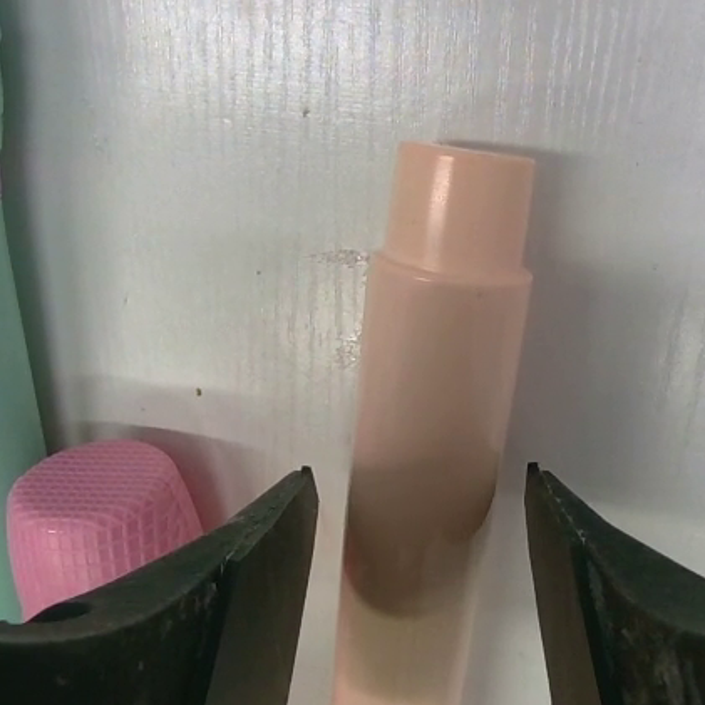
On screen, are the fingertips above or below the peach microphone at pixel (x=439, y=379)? below
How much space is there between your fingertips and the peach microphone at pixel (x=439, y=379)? 1.4 inches
